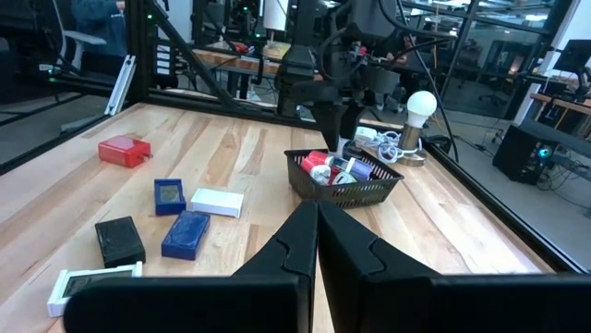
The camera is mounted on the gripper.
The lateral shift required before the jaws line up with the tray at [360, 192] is 8 centimeters to the right.
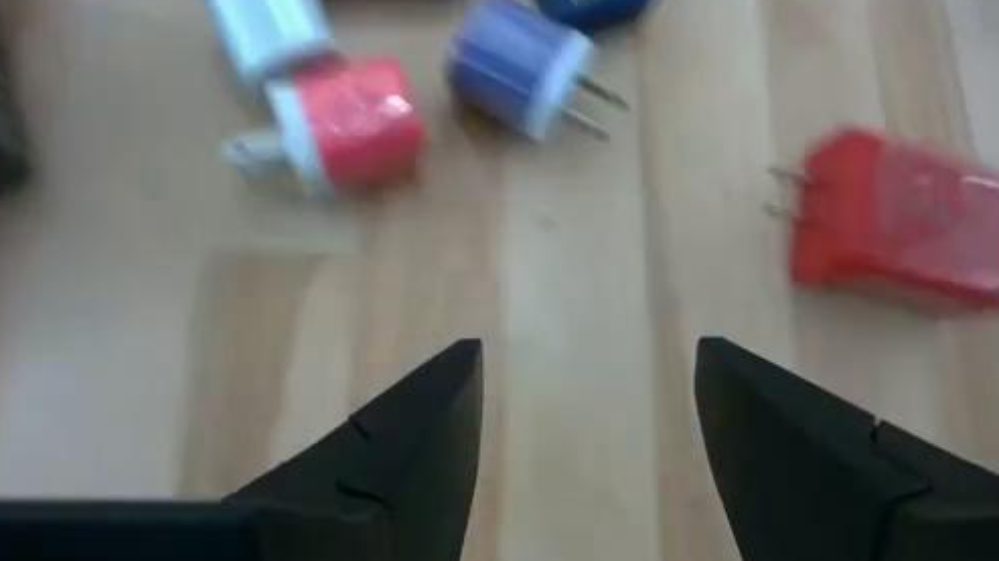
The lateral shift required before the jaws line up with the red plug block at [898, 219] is 9 centimeters to the right.
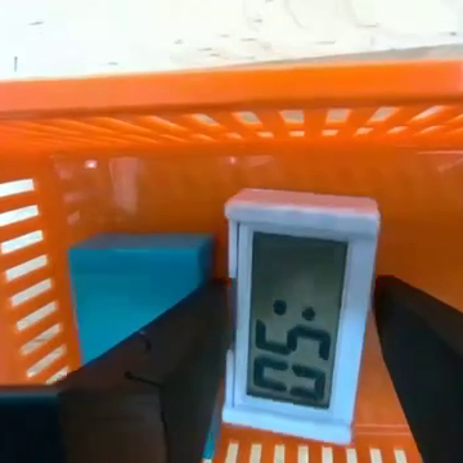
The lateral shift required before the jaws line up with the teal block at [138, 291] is 4 centimeters to the left.
